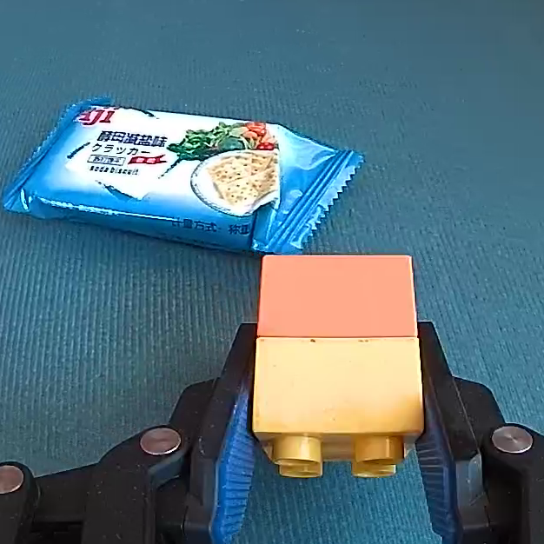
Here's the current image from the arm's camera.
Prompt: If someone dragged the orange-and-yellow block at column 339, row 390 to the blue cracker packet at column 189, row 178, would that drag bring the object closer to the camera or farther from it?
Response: farther

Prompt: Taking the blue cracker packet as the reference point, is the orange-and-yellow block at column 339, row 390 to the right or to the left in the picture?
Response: right

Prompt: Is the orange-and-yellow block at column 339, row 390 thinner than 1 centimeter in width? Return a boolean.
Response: False

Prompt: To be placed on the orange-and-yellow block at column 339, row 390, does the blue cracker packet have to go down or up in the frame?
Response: down

